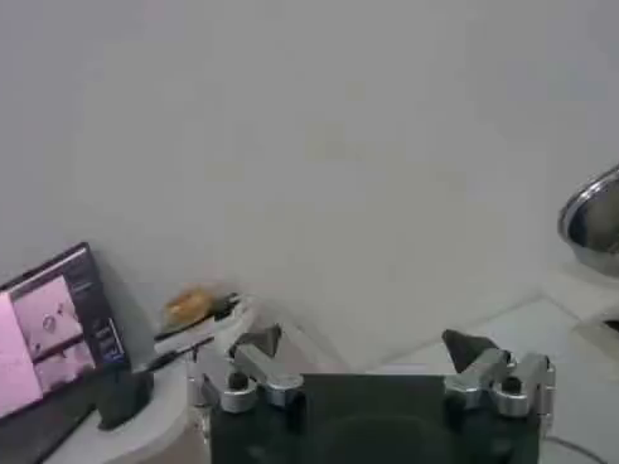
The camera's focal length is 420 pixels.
Of the spot at [410, 170] and the spot at [591, 434], which sits deeper in the scene?
Answer:
spot at [410, 170]
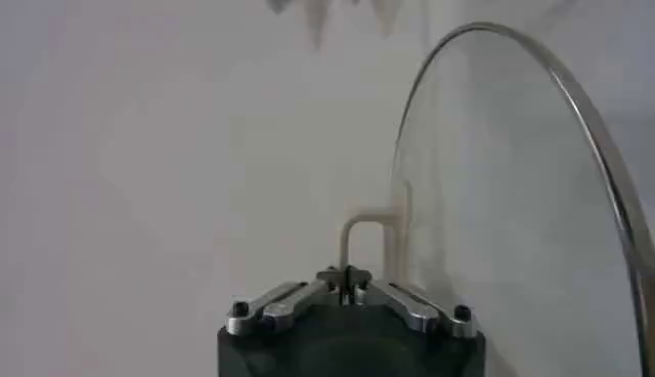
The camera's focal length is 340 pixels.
Of the spot at [123, 275] and the spot at [606, 112], which sits deeper in the scene?
Answer:
spot at [123, 275]
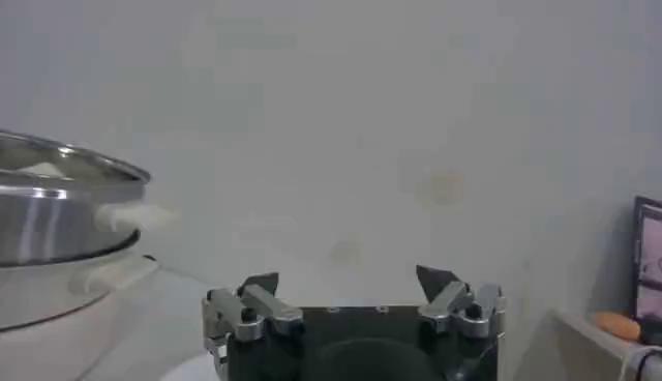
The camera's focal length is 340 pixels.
Of the steamer at [51, 208] and the spot at [513, 143], which sits deeper in the scene?
Answer:
spot at [513, 143]
